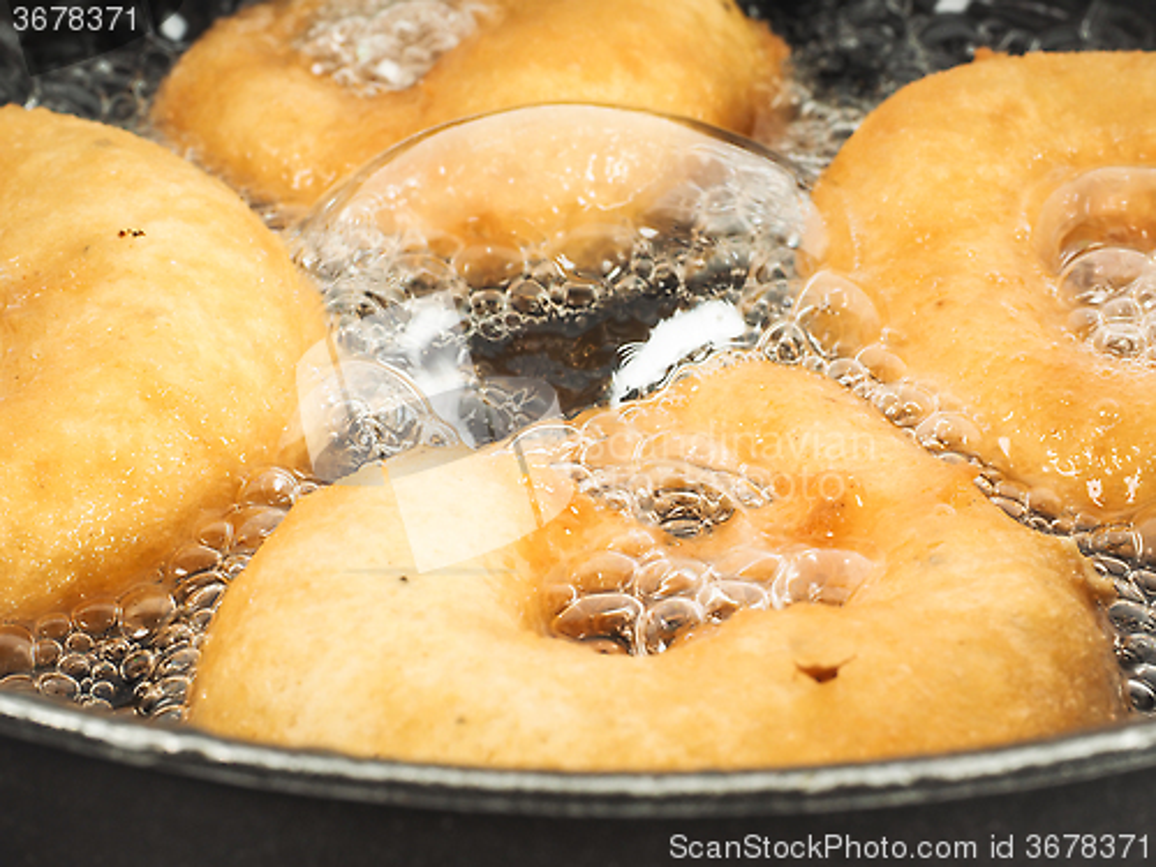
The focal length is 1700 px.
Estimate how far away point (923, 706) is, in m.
0.151
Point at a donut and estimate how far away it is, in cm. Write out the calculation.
Location: (662, 599)
Endpoints: (218, 613), (1099, 586)
Size in the image = √((1099 − 218)² + (613 − 586)²) = 881 px
Physical size ≈ 8.6 cm
Distance = focal length × physical size ÷ size in the image = 1700 × 8.6 ÷ 881 = 16.6 cm
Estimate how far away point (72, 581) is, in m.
0.175
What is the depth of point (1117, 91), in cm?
21.3
